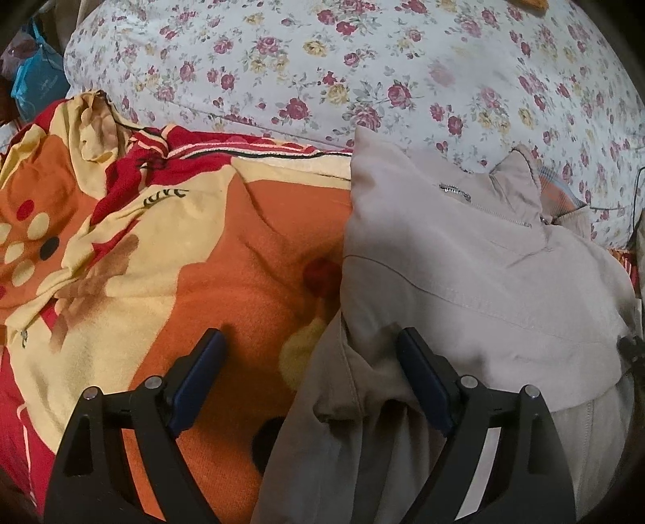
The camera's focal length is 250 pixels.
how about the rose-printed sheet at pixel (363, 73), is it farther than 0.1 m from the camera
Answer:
Yes.
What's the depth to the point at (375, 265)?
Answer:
Roughly 0.123 m.
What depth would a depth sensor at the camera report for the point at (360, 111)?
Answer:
Roughly 0.217 m.
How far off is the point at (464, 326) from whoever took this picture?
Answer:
Roughly 0.108 m.
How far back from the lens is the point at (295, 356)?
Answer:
Roughly 0.114 m.
